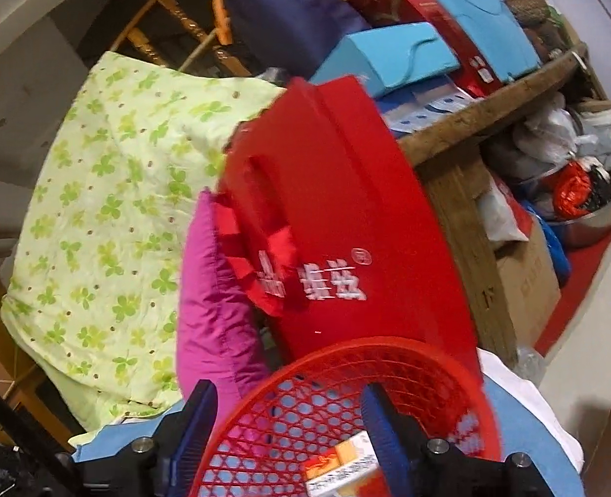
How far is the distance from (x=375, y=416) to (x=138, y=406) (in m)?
1.023

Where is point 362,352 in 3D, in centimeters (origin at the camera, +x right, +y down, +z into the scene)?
(4.9, 8.6, 24.2)

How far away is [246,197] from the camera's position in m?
0.308

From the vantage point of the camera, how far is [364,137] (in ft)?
0.692

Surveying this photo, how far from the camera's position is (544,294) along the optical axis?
661mm

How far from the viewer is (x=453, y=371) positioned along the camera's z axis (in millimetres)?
164

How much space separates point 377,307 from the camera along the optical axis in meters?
0.233

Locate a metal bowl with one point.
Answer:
(586, 214)

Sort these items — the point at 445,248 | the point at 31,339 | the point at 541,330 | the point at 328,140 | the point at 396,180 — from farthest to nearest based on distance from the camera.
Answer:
1. the point at 31,339
2. the point at 541,330
3. the point at 445,248
4. the point at 396,180
5. the point at 328,140

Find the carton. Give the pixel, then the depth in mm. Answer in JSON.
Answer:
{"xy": [341, 471], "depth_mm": 221}

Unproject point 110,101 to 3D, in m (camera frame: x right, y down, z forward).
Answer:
(-0.733, -0.625, 0.914)

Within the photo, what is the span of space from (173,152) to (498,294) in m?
0.796

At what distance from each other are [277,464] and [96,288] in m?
1.070

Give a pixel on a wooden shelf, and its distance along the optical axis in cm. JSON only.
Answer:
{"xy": [492, 104], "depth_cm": 46.2}

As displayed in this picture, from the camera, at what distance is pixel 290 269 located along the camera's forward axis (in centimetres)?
28.1

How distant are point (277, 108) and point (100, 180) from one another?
1125mm

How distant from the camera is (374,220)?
7.76 inches

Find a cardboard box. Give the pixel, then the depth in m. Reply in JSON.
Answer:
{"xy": [522, 282], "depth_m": 0.619}

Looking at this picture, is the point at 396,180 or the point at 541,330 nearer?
the point at 396,180

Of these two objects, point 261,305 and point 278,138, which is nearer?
point 278,138

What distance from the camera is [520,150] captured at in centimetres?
79.7
